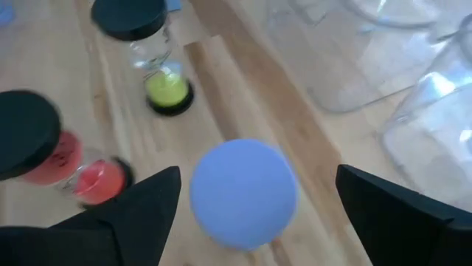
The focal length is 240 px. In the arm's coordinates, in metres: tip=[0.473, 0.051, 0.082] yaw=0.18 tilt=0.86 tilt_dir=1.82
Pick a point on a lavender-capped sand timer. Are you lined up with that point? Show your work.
Lavender-capped sand timer: at (244, 192)
Spot straight below the gripper: (263, 173)
Offset right in the picture ≈ -0.008 m
Offset up in the picture ≈ -0.011 m
Picture right, in the arm's axes = (cos(yaw), sin(yaw)) = (cos(0.18), sin(0.18)) = (0.984, 0.179)
Picture up, in the arm's axes = (-sin(yaw), cos(yaw)) = (-0.179, 0.984)
Move = offset right · picture right + offset up · picture up = -0.008 · (0.984, 0.179) + (-0.011) · (-0.179, 0.984) = (-0.006, -0.012) m
Target = tip + move = (0.473, 0.051) + (-0.006, -0.012) = (0.467, 0.039) m
Length of the move = √((-0.006)² + (-0.012)²) = 0.013 m
Lined up (within 0.02 m)? 0.013 < 0.02, so yes
